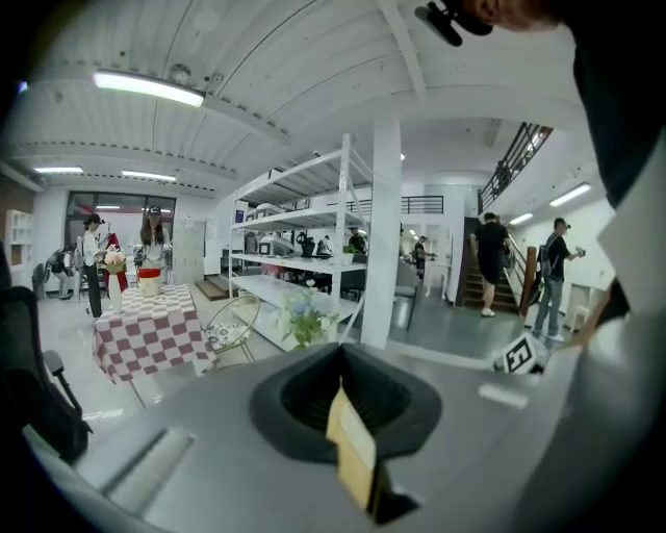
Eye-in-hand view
distance pixel [324, 321] to pixel [343, 307] (metres): 1.10
deeper of pixel [227, 239] and pixel [324, 321]: pixel [227, 239]
pixel [343, 307] camera distance (metres): 1.48
